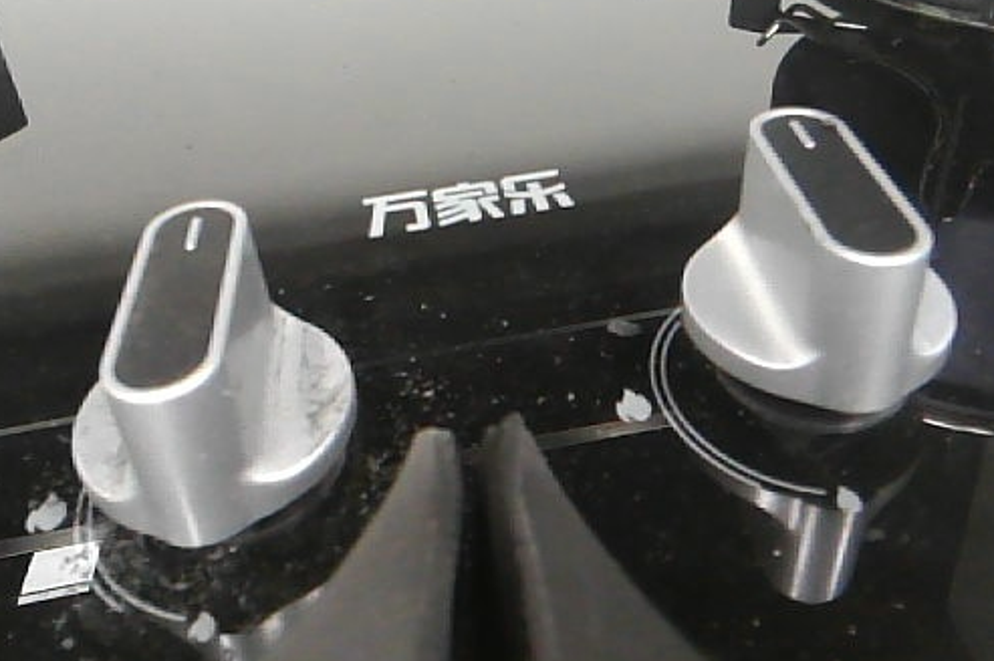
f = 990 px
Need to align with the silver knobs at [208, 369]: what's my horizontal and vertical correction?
left by 1.3 inches and up by 0.3 inches

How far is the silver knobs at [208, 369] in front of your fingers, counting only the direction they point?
0.7 inches

